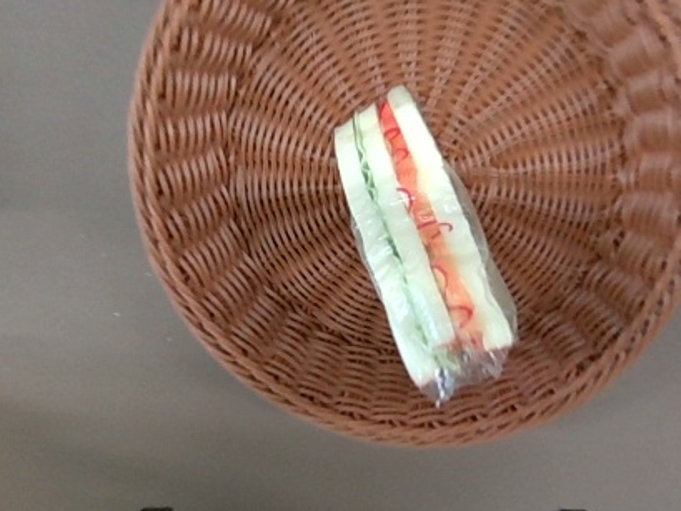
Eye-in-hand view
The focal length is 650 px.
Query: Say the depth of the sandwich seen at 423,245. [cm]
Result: 29.5 centimetres.
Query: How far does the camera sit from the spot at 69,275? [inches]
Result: Somewhere near 16.9 inches.
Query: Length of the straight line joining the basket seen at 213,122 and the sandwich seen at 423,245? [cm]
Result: The distance is about 14.9 centimetres.
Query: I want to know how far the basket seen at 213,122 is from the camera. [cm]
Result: I'd estimate 37.3 centimetres.
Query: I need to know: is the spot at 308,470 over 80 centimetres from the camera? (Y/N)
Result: N
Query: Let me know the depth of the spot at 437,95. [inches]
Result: Looks like 14.1 inches.
